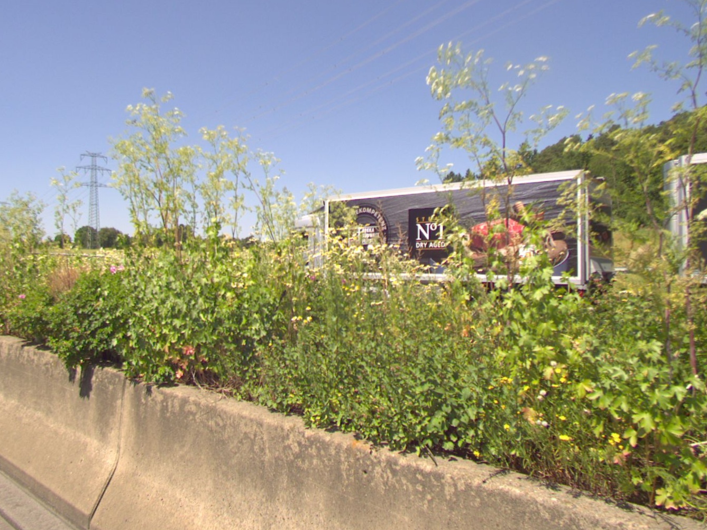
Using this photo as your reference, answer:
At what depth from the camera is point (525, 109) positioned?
2.49 m

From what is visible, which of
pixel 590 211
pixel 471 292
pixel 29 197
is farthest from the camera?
pixel 29 197

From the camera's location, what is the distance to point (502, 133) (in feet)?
8.04

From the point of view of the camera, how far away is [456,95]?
103 inches

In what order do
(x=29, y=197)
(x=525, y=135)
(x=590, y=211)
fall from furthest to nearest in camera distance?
(x=29, y=197)
(x=525, y=135)
(x=590, y=211)

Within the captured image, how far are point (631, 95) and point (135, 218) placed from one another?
319 centimetres

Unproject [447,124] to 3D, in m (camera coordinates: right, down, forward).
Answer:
(0.46, -0.69, 2.70)

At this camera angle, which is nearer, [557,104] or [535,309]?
[557,104]

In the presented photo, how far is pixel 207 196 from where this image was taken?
11.6ft

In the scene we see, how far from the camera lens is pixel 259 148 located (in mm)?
3506

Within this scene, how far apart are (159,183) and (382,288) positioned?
1695 mm

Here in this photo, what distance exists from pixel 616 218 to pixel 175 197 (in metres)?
2.45

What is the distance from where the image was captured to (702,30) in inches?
80.6

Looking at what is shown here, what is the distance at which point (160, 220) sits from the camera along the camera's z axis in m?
3.73

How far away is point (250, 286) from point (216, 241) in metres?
0.78

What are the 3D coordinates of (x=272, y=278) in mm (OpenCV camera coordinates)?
(-469, 77, 3006)

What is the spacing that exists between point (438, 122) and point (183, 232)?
1.89 metres

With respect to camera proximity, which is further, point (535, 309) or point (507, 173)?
point (535, 309)

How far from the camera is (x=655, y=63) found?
2110 mm

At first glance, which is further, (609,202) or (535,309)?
(535,309)

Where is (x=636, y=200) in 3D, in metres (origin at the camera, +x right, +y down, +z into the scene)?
(0.99, -0.22, 1.97)

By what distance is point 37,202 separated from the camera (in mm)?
7185

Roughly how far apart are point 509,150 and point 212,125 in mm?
1939
